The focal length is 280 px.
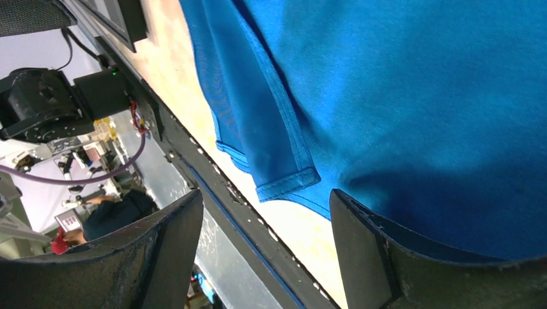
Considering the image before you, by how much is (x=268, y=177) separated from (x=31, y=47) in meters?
0.677

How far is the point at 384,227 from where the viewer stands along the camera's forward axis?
0.306 feet

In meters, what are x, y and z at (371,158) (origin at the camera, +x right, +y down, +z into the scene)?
(0.045, 0.001, 0.127)

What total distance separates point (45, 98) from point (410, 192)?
1.346 ft

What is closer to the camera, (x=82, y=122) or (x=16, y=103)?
(x=16, y=103)

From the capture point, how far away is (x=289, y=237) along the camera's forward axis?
9.53 inches

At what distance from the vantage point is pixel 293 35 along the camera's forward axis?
12.9 cm

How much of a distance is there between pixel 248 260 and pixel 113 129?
2.270 feet

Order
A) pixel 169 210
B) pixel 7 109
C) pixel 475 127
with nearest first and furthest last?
1. pixel 475 127
2. pixel 169 210
3. pixel 7 109

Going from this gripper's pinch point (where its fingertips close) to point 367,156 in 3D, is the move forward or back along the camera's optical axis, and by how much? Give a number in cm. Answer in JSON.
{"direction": "back", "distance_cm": 2.1}

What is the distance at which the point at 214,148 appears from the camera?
281mm

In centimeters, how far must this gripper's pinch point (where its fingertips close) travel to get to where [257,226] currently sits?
14.5

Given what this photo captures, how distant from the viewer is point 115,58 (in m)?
0.410

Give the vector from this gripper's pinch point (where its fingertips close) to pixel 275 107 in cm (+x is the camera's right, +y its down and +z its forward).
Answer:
(0.5, -4.7, 0.4)

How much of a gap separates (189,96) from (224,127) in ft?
0.227

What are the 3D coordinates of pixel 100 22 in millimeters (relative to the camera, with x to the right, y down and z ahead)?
(-196, -152, 312)

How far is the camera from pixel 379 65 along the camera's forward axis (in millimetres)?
103

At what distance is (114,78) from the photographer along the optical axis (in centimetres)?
39.3

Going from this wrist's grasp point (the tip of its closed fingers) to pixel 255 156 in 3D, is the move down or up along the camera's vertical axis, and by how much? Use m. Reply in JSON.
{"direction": "up", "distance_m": 0.020}

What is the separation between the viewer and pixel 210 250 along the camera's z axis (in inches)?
20.47

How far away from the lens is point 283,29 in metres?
0.133

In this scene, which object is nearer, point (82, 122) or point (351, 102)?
point (351, 102)

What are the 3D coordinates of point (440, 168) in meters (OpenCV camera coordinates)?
(0.062, 0.005, 0.103)

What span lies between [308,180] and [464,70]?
84 millimetres

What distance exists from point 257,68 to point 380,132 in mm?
77

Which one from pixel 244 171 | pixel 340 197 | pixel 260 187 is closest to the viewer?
pixel 340 197

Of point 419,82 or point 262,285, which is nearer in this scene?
point 419,82
